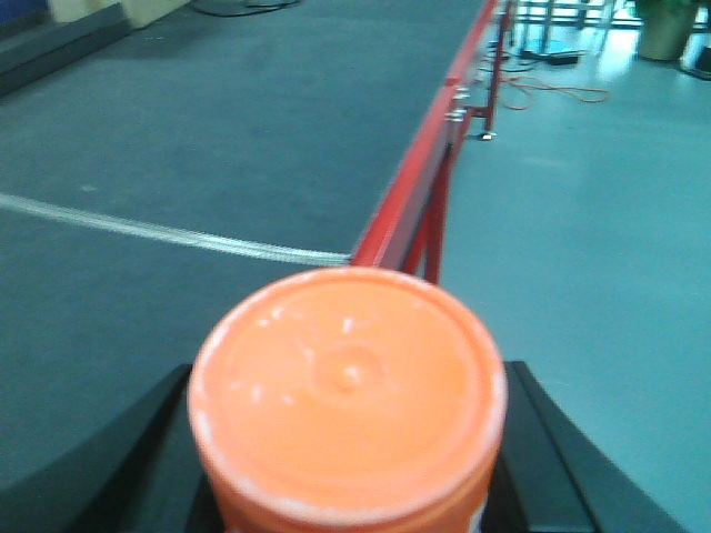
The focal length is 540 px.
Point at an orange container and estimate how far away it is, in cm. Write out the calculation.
Pixel: (347, 389)
Edges: (188, 399), (506, 399)
Size in pixels = 506 − 188 = 318 px
Real size ≈ 4.9 cm
Distance from the camera = focal length × real size / size in pixels = 540 × 4.9 / 318 = 8.3 cm
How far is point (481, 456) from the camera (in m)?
0.077
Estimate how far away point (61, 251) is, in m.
0.682
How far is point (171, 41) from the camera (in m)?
1.370
